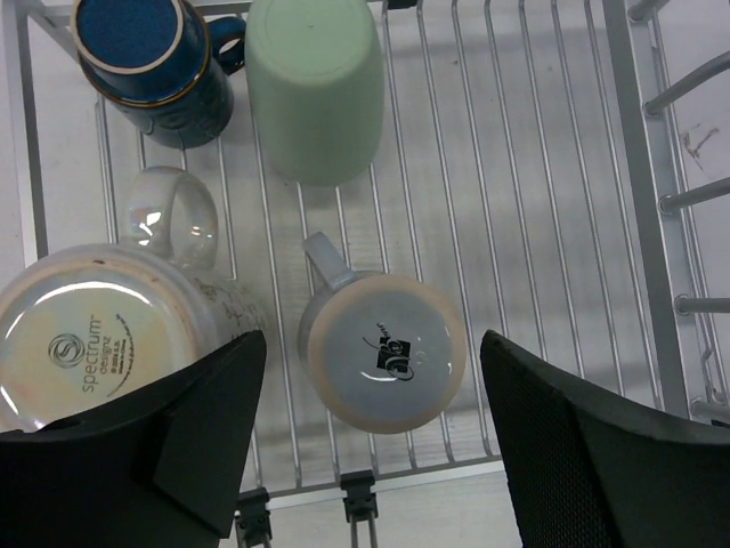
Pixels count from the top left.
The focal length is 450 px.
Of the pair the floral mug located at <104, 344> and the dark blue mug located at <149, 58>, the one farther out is the dark blue mug.
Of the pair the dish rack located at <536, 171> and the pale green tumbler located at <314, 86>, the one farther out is the dish rack.
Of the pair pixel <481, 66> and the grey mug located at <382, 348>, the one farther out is pixel <481, 66>.
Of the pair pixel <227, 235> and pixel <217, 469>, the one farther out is pixel <227, 235>.
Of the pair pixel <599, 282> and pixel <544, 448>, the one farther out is pixel <599, 282>.
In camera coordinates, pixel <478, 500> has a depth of 326 mm.
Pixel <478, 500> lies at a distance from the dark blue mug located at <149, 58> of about 341 mm.
